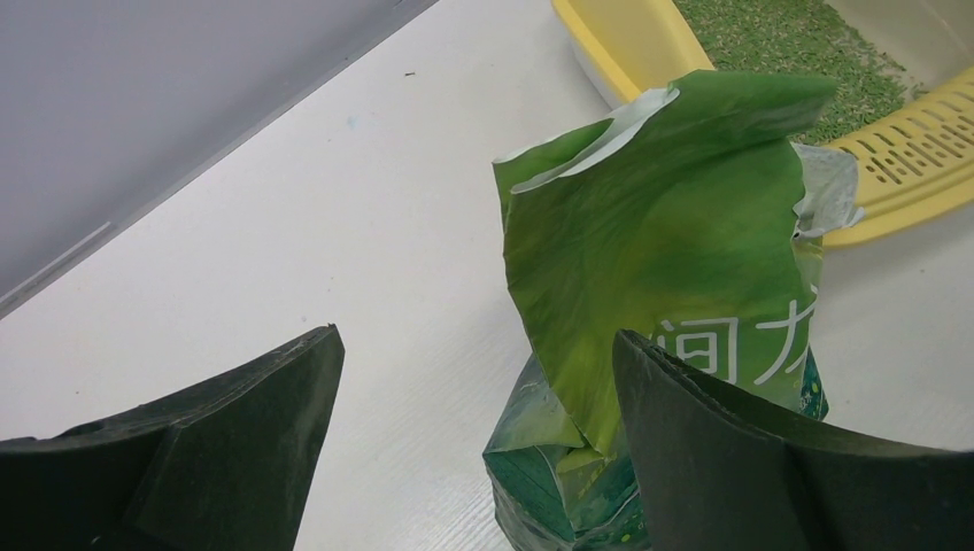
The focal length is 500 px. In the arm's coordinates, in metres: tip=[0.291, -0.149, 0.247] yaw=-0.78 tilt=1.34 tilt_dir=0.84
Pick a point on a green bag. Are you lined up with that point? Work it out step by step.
Green bag: pixel (671, 211)
Spot straight below the gripper: (552, 443)
Error right in the picture ≈ 0.062 m
Error up in the picture ≈ 0.042 m
Picture right, in the arm's axes = (cos(yaw), sin(yaw)) = (cos(-0.78), sin(-0.78)) = (0.711, -0.703)
Picture up, in the arm's axes = (-sin(yaw), cos(yaw)) = (0.703, 0.711)
Move = error right * picture right + error up * picture up = 0.062 * (0.711, -0.703) + 0.042 * (0.703, 0.711) = (0.074, -0.014) m
New position = tip + move = (0.291, -0.149) + (0.074, -0.014) = (0.365, -0.163) m
Distance to move = sqrt(0.074^2 + (-0.014)^2) = 0.075 m
Lined up (within 0.02 m)? 0.075 >= 0.02, so no
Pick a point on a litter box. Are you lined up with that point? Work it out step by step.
Litter box: pixel (638, 46)
Spot straight below the gripper: (552, 443)
Error right in the picture ≈ 0.083 m
Error up in the picture ≈ 0.259 m
Picture right, in the arm's axes = (cos(yaw), sin(yaw)) = (cos(-0.78), sin(-0.78)) = (0.711, -0.703)
Picture up, in the arm's axes = (-sin(yaw), cos(yaw)) = (0.703, 0.711)
Move = error right * picture right + error up * picture up = 0.083 * (0.711, -0.703) + 0.259 * (0.703, 0.711) = (0.241, 0.126) m
New position = tip + move = (0.291, -0.149) + (0.241, 0.126) = (0.532, -0.023) m
Distance to move = sqrt(0.241^2 + 0.126^2) = 0.272 m
Lined up (within 0.02 m)? 0.272 >= 0.02, so no
